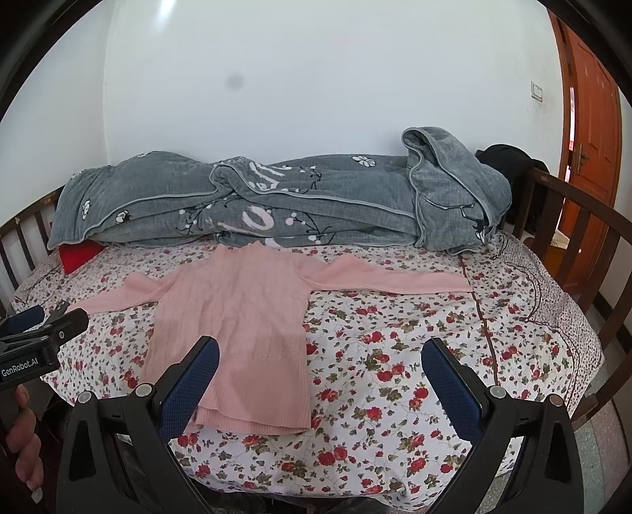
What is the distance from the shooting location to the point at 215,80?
27.67 inches

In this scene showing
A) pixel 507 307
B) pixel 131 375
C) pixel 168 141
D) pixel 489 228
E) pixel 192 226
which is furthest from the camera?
pixel 168 141

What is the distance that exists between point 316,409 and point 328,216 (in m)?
0.50

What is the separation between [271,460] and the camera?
0.25 m

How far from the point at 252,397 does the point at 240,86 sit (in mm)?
1024

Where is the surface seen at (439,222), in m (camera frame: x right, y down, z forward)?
(0.325, -0.128, 0.603)

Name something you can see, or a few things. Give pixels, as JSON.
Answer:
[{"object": "orange door", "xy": [589, 130]}]

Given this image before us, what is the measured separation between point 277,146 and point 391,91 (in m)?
0.51

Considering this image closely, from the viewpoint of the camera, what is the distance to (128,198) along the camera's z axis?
0.61m

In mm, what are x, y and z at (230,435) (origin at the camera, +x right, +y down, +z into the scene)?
(-127, 235, 270)

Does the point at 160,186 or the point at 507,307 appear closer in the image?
the point at 507,307

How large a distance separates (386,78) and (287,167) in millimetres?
535

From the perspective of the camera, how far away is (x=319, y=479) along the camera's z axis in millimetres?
231

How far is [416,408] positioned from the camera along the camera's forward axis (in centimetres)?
27.8

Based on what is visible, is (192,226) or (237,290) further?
(192,226)

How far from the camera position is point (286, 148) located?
87.7cm

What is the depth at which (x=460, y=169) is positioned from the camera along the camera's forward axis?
0.56 meters

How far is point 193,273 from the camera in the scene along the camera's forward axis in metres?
0.58
